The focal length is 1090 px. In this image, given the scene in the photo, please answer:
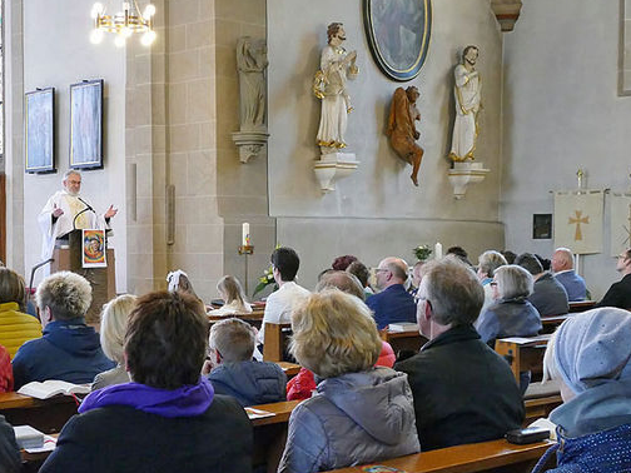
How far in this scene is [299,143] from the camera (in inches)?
496

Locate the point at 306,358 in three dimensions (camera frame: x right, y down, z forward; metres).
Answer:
(-0.03, 0.36, 3.17)

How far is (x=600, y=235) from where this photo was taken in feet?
48.3

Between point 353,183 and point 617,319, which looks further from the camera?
point 353,183

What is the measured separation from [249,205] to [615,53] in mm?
5808

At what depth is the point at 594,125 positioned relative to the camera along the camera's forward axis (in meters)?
15.0

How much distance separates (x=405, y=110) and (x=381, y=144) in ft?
1.64

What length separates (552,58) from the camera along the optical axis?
603 inches

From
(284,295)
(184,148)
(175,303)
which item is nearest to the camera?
(175,303)

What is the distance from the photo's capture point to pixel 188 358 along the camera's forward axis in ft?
9.01

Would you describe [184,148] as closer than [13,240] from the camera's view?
Yes

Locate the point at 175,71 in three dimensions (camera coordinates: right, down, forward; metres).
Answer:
(-1.55, -1.82, 12.10)

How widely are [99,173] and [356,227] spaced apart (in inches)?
124

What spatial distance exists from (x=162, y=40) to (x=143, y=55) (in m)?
0.27

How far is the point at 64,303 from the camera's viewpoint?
190 inches

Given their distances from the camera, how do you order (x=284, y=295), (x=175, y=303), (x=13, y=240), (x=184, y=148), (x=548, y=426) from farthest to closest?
(x=13, y=240)
(x=184, y=148)
(x=284, y=295)
(x=548, y=426)
(x=175, y=303)

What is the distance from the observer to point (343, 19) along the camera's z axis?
13.1 metres

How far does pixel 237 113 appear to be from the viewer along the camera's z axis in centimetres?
1192

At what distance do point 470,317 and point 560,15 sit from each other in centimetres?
1223

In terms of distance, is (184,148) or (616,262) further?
(616,262)

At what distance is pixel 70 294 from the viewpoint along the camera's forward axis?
4.84 metres

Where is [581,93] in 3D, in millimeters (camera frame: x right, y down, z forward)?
(3580, -1925, 15129)

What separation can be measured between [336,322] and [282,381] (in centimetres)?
119
